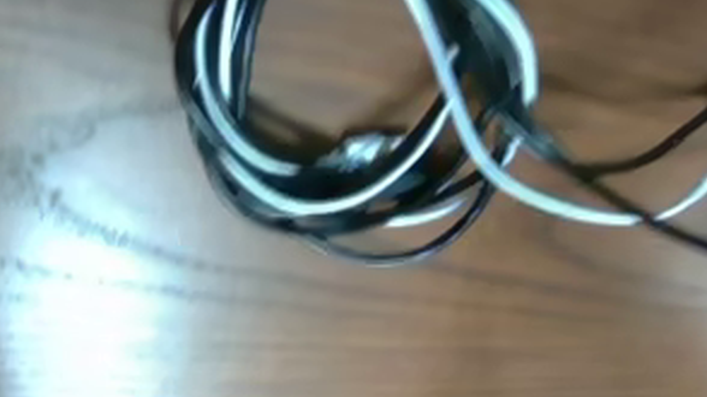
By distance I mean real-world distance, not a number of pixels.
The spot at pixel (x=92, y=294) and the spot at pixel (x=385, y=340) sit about 13.0 cm from each other.
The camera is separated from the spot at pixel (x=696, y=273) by 39.2 cm.
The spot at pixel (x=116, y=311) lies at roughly 28.9 cm from the camera.
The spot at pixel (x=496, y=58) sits 27.4 cm from the camera.
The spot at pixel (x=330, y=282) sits 31.9 cm from the camera.
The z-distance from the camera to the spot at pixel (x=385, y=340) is 34.5 cm.
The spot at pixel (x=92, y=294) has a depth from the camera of 28.1 cm.
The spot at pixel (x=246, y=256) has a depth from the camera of 29.8 cm.
